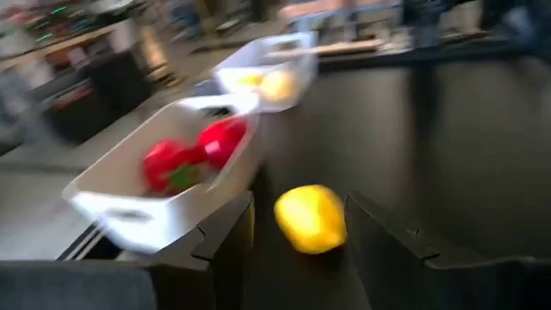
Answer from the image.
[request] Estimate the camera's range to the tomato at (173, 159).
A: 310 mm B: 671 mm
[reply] A
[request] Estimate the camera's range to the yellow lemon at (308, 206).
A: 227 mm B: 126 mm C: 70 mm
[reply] A
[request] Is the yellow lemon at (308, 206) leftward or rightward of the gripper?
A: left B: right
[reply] B
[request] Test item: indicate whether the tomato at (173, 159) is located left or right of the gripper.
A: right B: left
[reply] B
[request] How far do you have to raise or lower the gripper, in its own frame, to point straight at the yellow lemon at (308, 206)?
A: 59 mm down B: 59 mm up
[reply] A
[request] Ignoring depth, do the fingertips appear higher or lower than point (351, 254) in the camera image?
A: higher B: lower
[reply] A
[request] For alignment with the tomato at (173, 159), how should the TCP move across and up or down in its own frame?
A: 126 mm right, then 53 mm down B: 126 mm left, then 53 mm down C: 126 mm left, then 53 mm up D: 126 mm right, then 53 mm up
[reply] B
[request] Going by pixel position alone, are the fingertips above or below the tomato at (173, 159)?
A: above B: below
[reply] B
